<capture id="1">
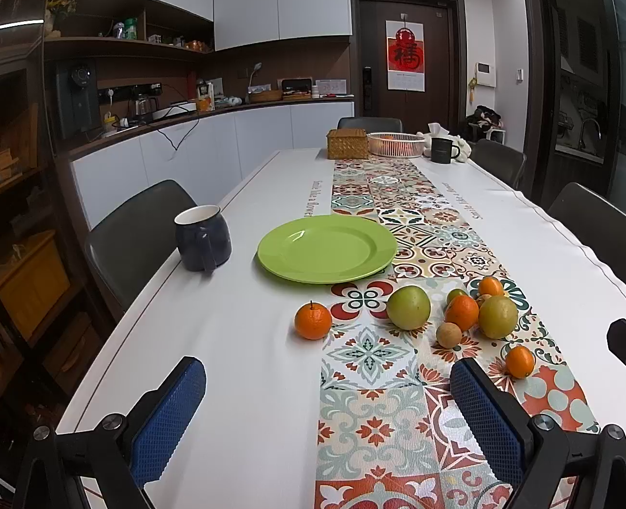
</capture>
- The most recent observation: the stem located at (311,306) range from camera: 31 centimetres
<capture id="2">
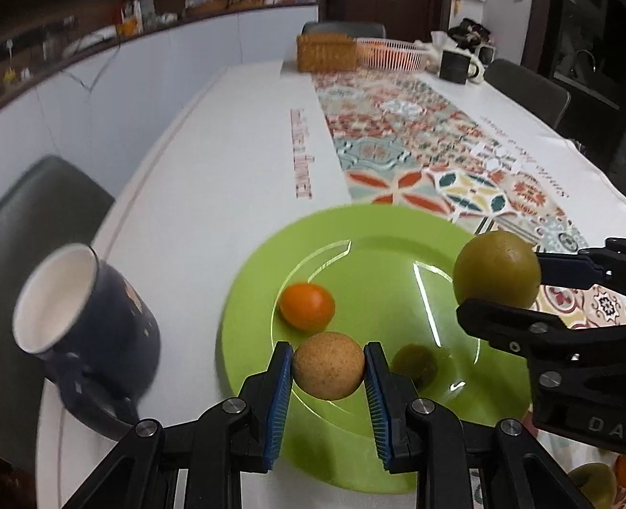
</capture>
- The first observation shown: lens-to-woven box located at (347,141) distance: 108 centimetres
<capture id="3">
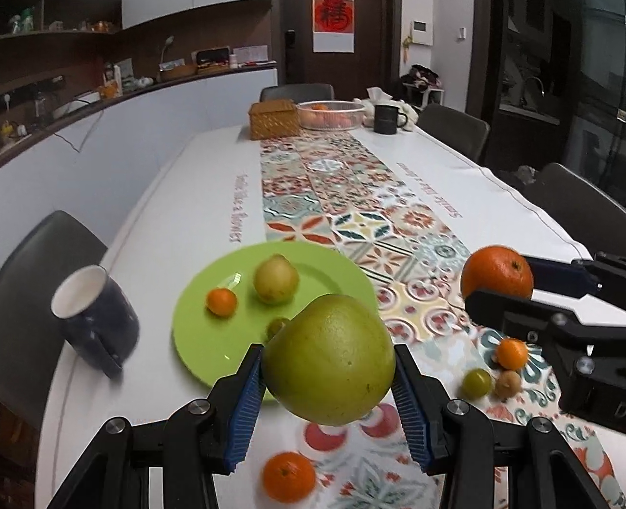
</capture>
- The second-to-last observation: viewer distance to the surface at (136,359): 15 centimetres
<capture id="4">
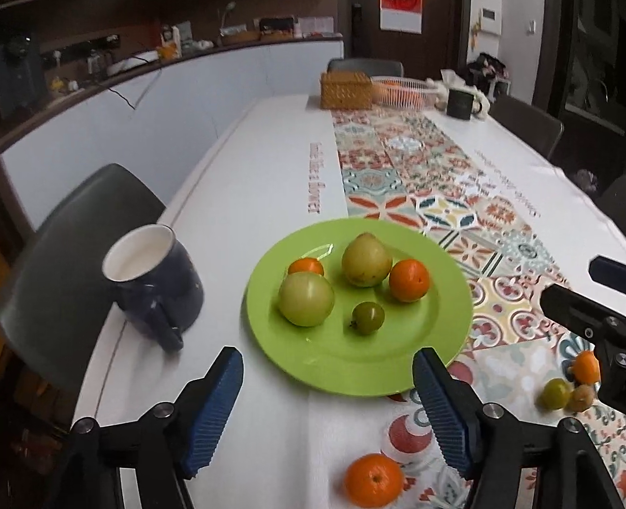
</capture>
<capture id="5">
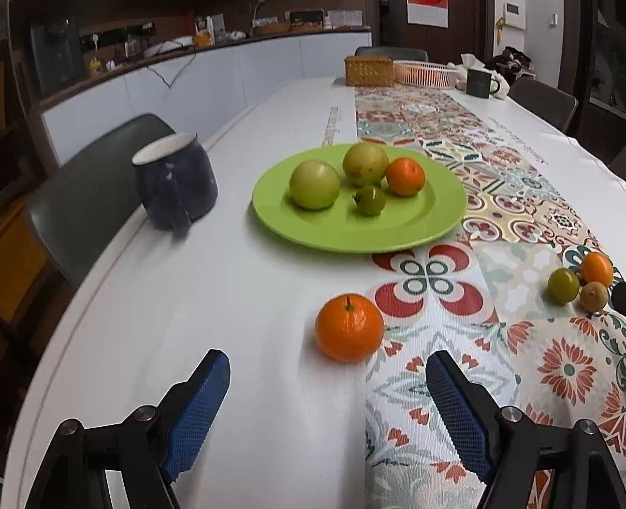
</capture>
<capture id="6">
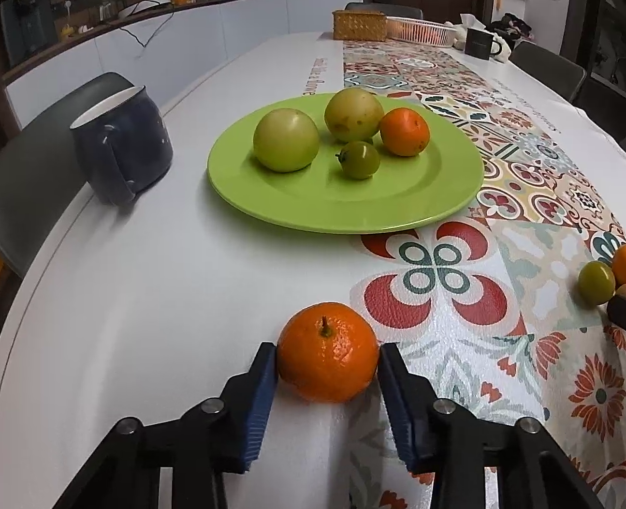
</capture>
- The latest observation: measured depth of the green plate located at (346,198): 19 centimetres
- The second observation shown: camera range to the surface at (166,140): 45 centimetres
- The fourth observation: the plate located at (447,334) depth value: 24 centimetres
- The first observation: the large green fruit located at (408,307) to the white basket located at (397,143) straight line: 96 centimetres
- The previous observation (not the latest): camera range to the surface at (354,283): 22 centimetres
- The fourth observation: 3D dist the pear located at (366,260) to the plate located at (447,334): 10 centimetres
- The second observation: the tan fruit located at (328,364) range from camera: 10 centimetres
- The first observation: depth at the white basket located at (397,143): 108 centimetres
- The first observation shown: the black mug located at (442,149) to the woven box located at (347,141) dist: 37 centimetres
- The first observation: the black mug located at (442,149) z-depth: 103 centimetres
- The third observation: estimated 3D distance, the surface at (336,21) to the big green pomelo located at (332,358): 260 centimetres
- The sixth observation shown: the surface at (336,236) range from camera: 18 centimetres
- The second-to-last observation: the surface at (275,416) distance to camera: 15 centimetres
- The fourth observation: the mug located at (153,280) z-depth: 22 centimetres
